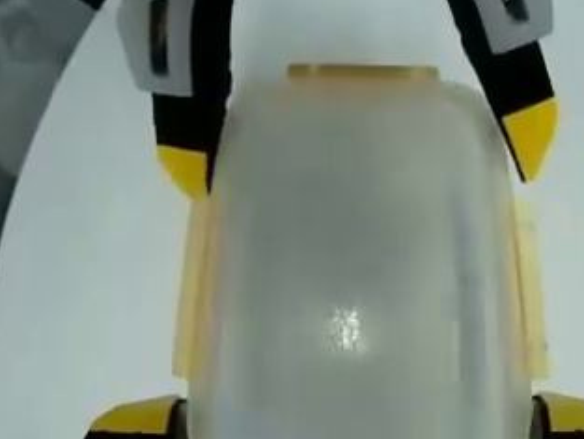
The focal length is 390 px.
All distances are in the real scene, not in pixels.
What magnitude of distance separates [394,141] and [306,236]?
48mm

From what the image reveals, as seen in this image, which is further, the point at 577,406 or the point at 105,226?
the point at 105,226

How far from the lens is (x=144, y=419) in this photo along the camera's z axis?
3.49 inches

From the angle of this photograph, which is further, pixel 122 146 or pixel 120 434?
pixel 122 146

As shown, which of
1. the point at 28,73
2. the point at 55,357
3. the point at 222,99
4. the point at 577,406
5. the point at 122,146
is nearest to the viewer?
the point at 577,406

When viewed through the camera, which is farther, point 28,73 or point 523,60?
point 28,73

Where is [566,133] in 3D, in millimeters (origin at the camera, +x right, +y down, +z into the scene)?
(174, -56, 205)

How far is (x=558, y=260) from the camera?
17.7 centimetres

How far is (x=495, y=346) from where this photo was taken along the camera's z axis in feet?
0.370

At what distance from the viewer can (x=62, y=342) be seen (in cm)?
19.9

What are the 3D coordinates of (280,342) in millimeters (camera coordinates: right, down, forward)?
(-4, 39, 122)

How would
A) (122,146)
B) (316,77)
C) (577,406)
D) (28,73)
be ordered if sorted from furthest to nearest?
(28,73), (122,146), (316,77), (577,406)

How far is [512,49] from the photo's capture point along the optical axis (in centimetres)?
9.2

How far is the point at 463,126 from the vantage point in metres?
0.139

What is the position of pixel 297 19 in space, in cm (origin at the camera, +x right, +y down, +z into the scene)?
(0.0, -14.9, 27.0)

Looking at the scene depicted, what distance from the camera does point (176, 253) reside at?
0.688 feet

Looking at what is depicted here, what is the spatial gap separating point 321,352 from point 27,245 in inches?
8.74

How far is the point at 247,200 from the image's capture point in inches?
5.54

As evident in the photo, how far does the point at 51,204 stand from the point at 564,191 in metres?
0.328

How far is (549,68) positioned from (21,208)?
0.397 meters

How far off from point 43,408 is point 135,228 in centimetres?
12.7

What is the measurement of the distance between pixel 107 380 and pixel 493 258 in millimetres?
198

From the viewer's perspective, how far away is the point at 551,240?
0.182m
